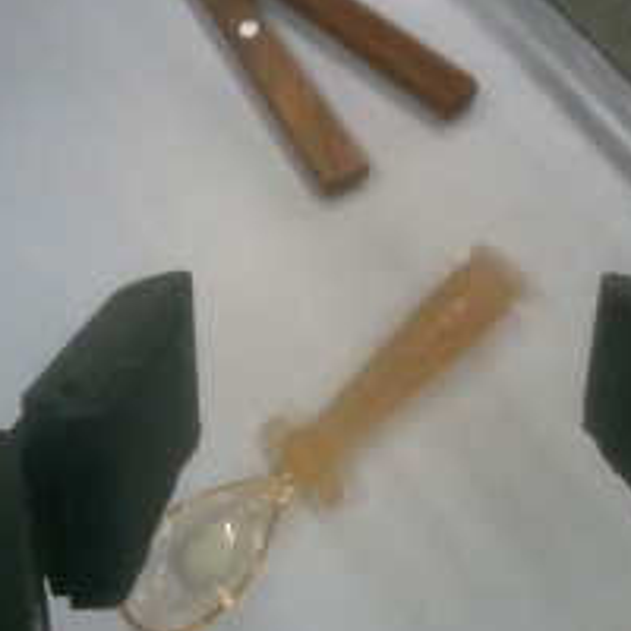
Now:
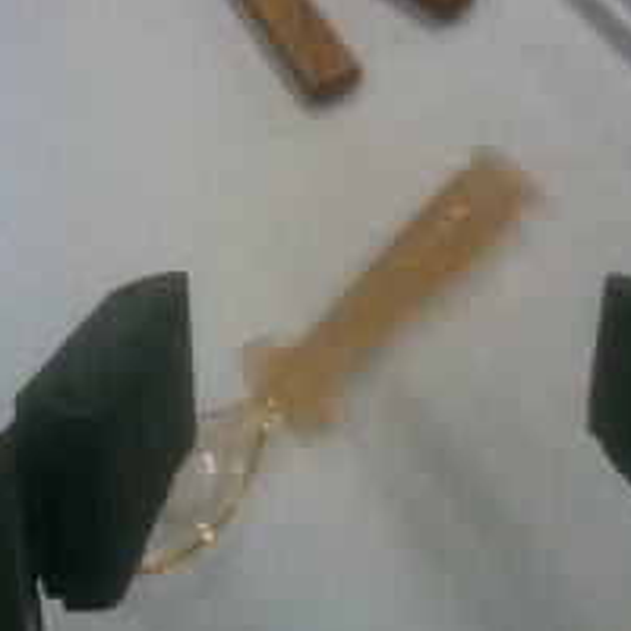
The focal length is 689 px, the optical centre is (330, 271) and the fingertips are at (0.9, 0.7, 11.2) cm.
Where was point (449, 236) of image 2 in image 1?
[450, 327]
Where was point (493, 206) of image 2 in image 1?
[490, 299]
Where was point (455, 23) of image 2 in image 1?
[456, 123]
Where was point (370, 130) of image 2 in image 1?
[378, 222]
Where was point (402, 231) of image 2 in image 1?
[407, 320]
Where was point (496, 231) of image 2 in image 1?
[492, 321]
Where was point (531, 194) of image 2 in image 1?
[524, 286]
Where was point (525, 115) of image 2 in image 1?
[518, 210]
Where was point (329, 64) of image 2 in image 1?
[342, 161]
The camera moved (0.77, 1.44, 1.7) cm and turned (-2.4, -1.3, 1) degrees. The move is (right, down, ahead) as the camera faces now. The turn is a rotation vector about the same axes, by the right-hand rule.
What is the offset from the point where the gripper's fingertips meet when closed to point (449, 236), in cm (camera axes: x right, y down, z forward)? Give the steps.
In image 1: (450, 327)
Lens distortion: small
With the camera's turn undone = (450, 327) rotated by (2.4, 1.3, -1) degrees = (467, 296)
Shift in y = 296 - 236 = 60 px
Pixels from centre = 296 - 271 = 25 px
Depth = (focal length * move down - pixels from centre * move ahead) / shift = (689 * 1.44 - 25 * 1.7) / 60 = (992.16 - 42.5) / 60 = 949.66 / 60 = 15.8 cm
Right of the camera = (x - centre x) * depth / focal length = (449 - 330) * 15.8 / 689 = 2.7 cm
Down from the camera = (y - centre y) * depth / focal length = (236 - 271) * 15.8 / 689 = -0.8 cm
Offset = (right, down, depth) - fingertips = (2.7, -0.8, 15.8) - (0.9, 0.7, 11.2) = (1.8, -1.5, 4.6) cm
Between the fingers? no
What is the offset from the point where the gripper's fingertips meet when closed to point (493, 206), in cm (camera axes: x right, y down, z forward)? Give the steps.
In image 1: (490, 299)
Lens distortion: small
With the camera's turn undone = (490, 299) rotated by (2.4, 1.3, -1) degrees = (507, 267)
Shift in y = 267 - 206 = 61 px
Pixels from centre = 267 - 271 = -4 px
Depth = (focal length * move down - pixels from centre * move ahead) / shift = (689 * 1.44 - (-4) * 1.7) / 61 = (992.16 - (-6.8)) / 61 = 998.96 / 61 = 16.4 cm
Right of the camera = (x - centre x) * depth / focal length = (493 - 330) * 16.4 / 689 = 3.9 cm
Down from the camera = (y - centre y) * depth / focal length = (206 - 271) * 16.4 / 689 = -1.5 cm
Offset = (right, down, depth) - fingertips = (3.9, -1.5, 16.4) - (0.9, 0.7, 11.2) = (3.0, -2.2, 5.2) cm
Between the fingers? no
